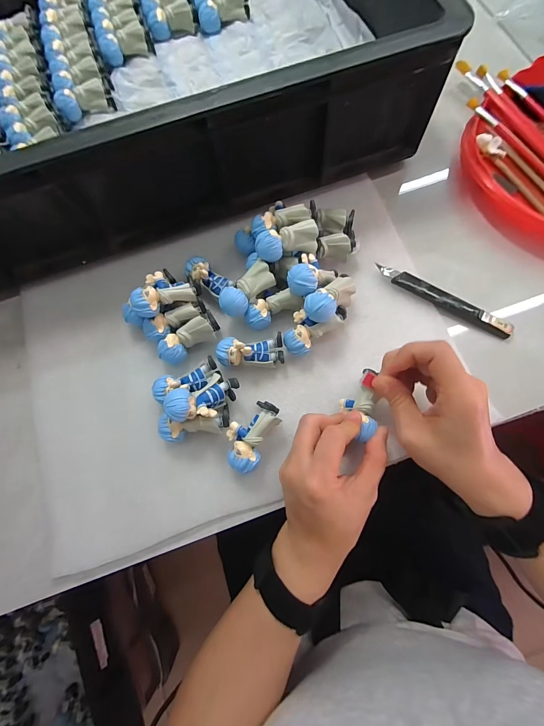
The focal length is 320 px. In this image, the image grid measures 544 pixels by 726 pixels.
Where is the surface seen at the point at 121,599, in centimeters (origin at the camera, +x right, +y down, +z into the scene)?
(-36.6, 57.4, 76.5)

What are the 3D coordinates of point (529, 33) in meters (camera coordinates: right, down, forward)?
(0.335, -0.430, 0.412)

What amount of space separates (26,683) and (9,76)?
103.9 cm

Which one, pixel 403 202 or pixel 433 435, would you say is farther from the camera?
pixel 403 202

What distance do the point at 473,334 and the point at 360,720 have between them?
12.22 inches

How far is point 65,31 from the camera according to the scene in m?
0.377

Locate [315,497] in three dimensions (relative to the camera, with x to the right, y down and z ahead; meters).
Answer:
(0.030, 0.092, 0.216)

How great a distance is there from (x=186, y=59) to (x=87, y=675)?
101.8 cm

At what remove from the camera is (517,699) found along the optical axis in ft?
0.637

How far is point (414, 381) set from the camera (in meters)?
0.272

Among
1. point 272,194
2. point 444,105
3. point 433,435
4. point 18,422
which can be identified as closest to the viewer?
point 433,435

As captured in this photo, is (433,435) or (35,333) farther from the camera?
(35,333)

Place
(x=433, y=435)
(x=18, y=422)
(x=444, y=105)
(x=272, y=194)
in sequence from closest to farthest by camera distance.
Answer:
(x=433, y=435) < (x=18, y=422) < (x=272, y=194) < (x=444, y=105)

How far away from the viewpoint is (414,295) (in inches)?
12.55

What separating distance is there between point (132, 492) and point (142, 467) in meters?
0.022

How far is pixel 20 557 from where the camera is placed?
0.900 feet

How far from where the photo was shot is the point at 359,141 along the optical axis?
0.328 metres

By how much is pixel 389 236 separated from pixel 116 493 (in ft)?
1.223

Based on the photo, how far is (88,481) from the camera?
0.285 meters

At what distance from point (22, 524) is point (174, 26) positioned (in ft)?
1.885

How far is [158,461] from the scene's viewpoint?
0.287 metres

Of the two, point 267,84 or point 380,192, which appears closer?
point 267,84

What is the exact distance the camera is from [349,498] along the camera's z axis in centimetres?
22.7
